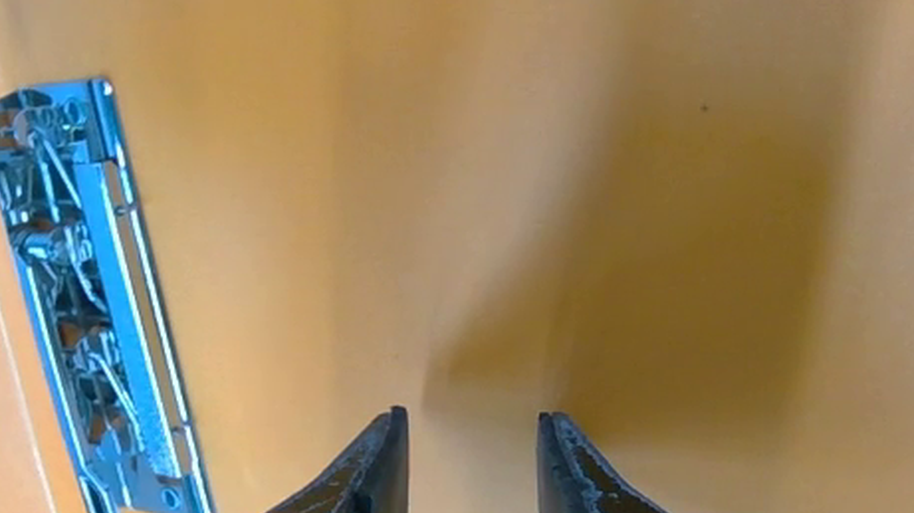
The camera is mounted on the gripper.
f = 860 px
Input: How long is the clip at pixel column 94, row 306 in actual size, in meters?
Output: 0.10m
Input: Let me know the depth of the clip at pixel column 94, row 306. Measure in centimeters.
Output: 18cm
